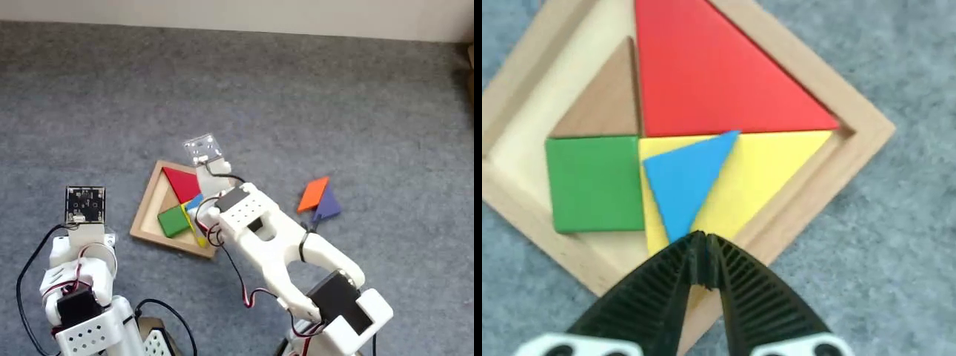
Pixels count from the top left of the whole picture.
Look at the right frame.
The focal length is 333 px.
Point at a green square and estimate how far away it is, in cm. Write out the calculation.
Pixel: (593, 181)
Edge pixels: (592, 137), (596, 230)
Apparent span = √((596 − 592)² + (230 − 137)²) = 93 px
Actual span ≈ 3.4 cm
Distance = focal length × actual span / apparent span = 333 × 3.4 / 93 = 12.2 cm
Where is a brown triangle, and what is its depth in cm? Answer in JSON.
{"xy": [604, 100], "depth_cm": 11.8}
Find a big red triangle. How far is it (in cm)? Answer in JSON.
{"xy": [713, 71], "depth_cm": 11.3}
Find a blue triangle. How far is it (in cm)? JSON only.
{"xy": [686, 178], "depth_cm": 11.7}
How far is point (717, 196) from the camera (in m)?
0.12
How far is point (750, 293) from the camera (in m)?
0.09
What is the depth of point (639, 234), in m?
0.13
